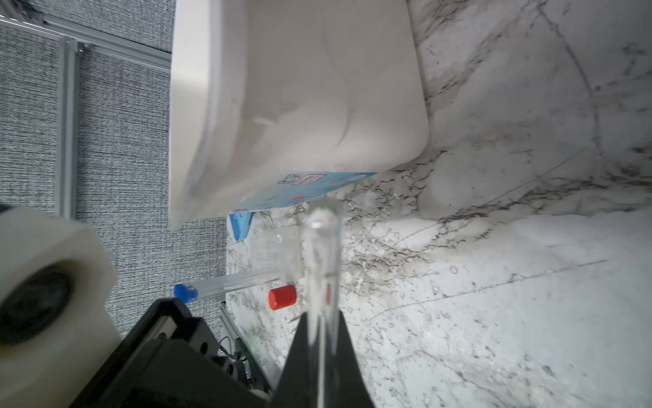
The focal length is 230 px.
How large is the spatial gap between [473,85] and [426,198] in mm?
84

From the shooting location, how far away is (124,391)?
3.46 inches

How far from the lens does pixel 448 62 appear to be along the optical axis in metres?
0.18

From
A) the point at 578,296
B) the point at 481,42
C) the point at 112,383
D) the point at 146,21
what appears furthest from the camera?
the point at 146,21

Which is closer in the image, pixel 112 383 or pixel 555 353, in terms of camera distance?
pixel 112 383

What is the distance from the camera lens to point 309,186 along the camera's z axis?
0.653 ft

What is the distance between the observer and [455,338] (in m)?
0.17

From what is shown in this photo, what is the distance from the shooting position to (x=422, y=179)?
0.640 feet

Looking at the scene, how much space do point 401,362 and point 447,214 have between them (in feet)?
0.44

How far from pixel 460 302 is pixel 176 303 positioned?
0.629 ft

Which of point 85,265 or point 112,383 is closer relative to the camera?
point 85,265

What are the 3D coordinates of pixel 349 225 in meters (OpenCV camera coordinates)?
(0.038, 0.033, 0.269)

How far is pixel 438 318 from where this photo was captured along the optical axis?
182mm

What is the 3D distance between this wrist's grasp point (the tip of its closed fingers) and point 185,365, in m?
0.06

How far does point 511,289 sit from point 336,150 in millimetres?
139

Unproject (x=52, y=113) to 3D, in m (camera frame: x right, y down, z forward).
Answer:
(-0.674, -0.194, 0.581)

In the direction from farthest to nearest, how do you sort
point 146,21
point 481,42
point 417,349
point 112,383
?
point 146,21 → point 417,349 → point 481,42 → point 112,383

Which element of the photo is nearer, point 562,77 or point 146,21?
point 562,77

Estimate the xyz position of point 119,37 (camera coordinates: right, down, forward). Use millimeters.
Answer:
(-540, -406, 626)

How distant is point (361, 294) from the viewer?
25.1 cm

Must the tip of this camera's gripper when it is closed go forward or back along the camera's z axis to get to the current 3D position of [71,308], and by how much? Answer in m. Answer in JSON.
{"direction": "back", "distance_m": 0.022}

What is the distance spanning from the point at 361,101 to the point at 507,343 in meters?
0.17

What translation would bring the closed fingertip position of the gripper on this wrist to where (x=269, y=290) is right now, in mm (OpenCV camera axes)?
(-95, 129, 364)

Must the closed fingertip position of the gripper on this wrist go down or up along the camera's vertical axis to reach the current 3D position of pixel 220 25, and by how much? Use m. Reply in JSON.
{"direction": "up", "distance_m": 0.096}

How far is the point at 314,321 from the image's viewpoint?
0.278 ft

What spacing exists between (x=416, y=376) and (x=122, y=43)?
0.94 metres

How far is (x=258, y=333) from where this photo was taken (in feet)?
1.65
